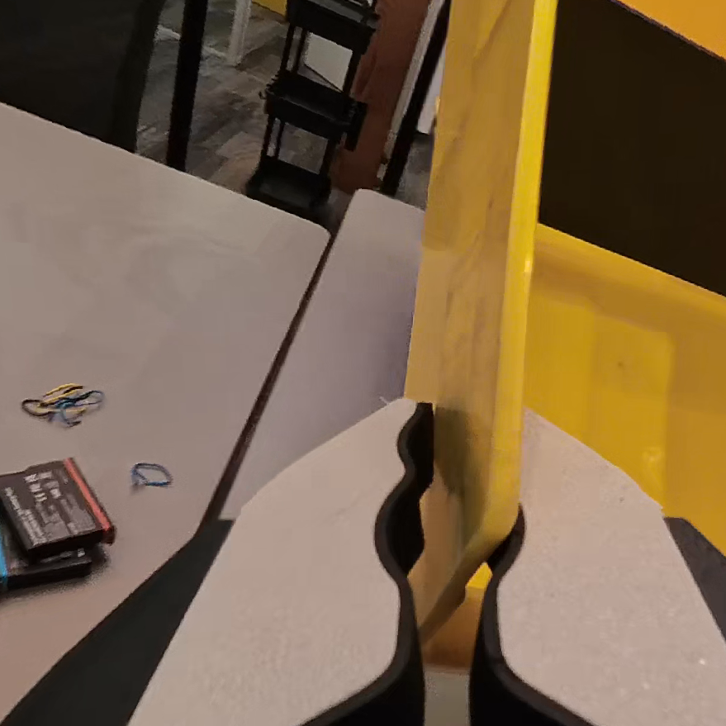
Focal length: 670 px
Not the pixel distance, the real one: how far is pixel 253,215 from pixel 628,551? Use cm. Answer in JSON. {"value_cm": 73.1}
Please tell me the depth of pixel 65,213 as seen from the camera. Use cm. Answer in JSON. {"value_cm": 64.2}
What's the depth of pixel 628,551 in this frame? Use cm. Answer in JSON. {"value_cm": 8.1}
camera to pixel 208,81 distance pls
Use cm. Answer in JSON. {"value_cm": 362.0}
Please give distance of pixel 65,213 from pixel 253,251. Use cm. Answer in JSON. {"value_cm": 16.0}
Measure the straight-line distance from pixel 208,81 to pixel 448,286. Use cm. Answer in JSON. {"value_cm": 377.7}
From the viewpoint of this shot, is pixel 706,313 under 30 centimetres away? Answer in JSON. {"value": true}
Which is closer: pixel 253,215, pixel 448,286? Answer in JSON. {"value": "pixel 448,286"}
